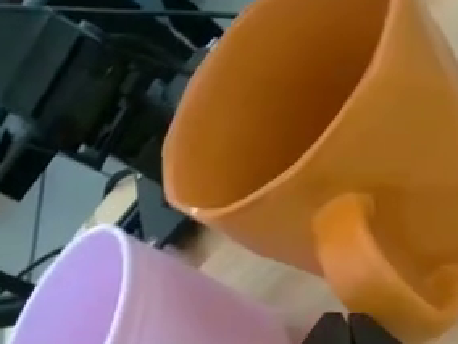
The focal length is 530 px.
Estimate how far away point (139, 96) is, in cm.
38.5
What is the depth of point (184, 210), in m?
0.148
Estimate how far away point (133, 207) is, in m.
0.489
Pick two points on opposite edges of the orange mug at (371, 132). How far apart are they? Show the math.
True size ~ 7.3 cm
Edges: (294, 265), (435, 26)
Size in the image = sqrt((435 - 294)**2 + (265 - 26)**2) = 277 px
